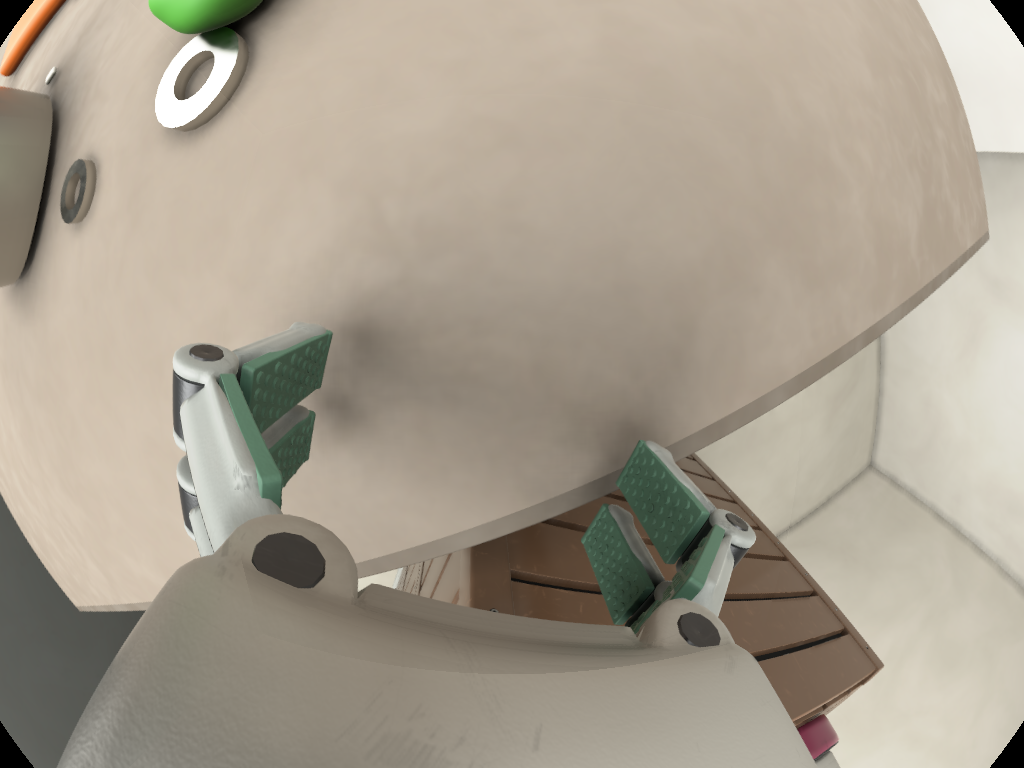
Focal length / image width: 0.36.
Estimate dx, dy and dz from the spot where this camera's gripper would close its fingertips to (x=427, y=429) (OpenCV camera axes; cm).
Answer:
(-1.9, -0.6, 1.8)

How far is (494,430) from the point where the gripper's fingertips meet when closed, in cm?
2.2

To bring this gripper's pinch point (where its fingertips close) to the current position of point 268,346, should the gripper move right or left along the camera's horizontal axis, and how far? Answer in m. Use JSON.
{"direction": "left", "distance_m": 0.045}

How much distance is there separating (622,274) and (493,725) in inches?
5.36

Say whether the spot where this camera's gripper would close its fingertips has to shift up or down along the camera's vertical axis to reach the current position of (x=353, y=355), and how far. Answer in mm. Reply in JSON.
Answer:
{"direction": "up", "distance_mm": 35}

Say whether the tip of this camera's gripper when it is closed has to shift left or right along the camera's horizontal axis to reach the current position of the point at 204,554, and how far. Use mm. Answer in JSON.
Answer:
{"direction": "left", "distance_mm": 52}

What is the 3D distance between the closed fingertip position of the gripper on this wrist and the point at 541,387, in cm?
3.8

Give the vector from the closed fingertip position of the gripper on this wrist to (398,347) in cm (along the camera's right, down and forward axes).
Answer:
(-2.8, -3.7, 0.7)

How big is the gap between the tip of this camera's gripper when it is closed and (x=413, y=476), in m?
0.040

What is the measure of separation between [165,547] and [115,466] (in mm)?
67

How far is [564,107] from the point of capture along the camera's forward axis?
0.108m

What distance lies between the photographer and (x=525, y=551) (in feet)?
0.869

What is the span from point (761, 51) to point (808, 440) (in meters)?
1.494

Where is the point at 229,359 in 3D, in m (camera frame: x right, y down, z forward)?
(-0.060, -0.005, 0.062)

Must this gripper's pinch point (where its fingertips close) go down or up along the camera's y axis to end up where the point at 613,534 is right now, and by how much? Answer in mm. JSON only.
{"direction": "down", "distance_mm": 31}

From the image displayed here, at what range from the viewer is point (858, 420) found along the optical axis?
3.661 feet

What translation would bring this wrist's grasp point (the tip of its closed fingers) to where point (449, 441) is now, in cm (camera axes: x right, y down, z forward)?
(-1.1, -0.1, 2.0)

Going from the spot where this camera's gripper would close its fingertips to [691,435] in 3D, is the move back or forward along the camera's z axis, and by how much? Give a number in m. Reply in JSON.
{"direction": "forward", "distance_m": 0.030}

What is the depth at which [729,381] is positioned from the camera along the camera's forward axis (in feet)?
0.488

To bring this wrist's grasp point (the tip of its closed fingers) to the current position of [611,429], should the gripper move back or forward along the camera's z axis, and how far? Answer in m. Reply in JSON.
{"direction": "forward", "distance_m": 0.025}
